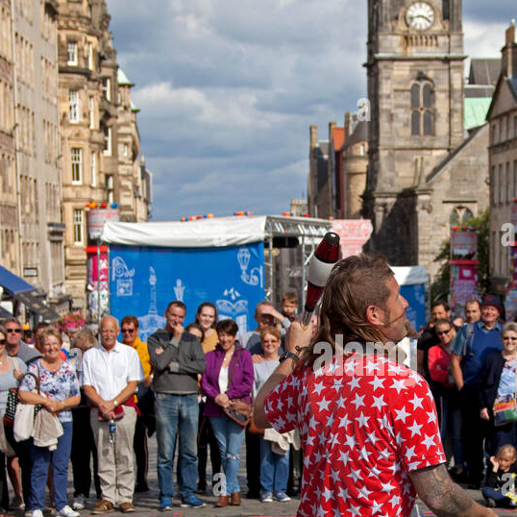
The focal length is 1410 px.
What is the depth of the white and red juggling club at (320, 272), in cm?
509.8
